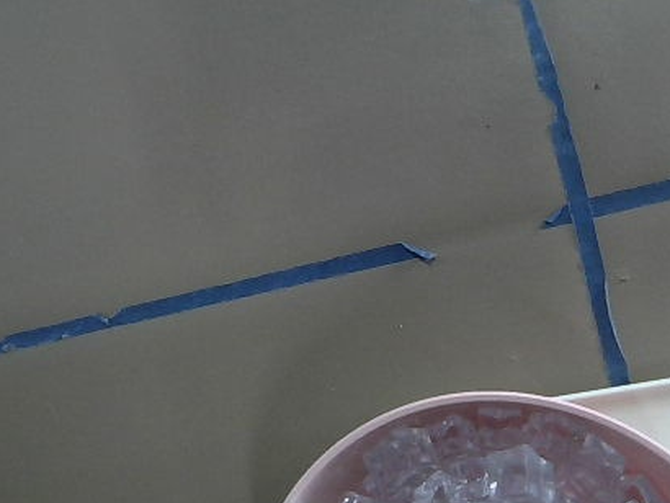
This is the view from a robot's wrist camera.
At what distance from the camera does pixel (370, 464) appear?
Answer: 33.4 centimeters.
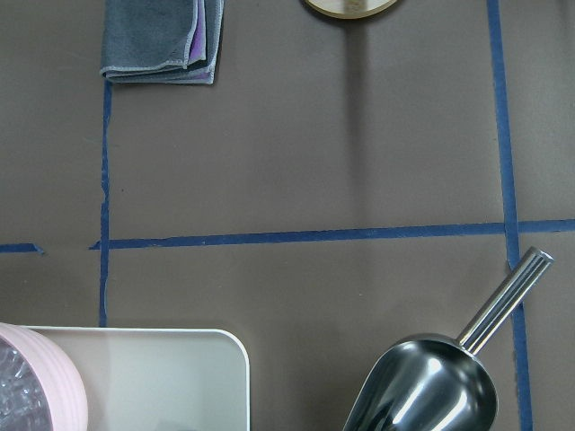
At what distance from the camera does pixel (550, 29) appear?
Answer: 37.5 centimeters.
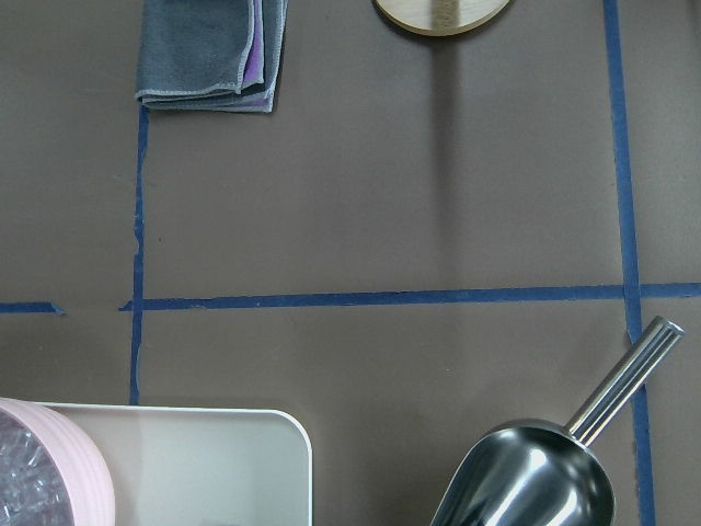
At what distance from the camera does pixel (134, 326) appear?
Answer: 45.1 centimeters.
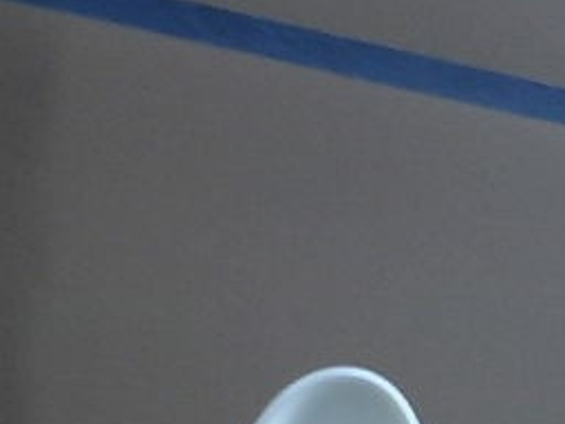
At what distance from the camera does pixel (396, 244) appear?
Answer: 27.9 centimeters.
